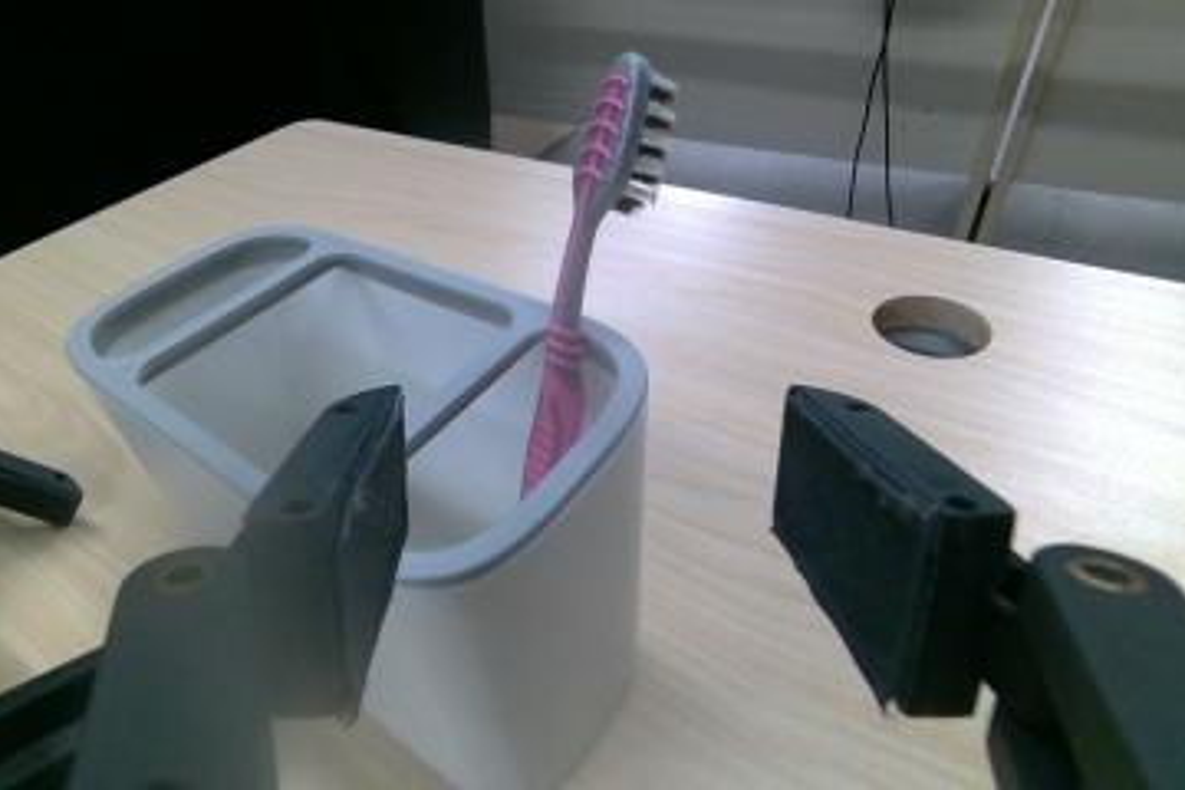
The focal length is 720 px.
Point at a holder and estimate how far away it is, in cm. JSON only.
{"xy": [525, 561], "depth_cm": 12.4}
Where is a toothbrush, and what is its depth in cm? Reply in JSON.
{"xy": [571, 297], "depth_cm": 15.6}
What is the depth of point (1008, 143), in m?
1.273
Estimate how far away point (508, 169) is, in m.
0.520
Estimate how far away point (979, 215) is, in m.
1.377
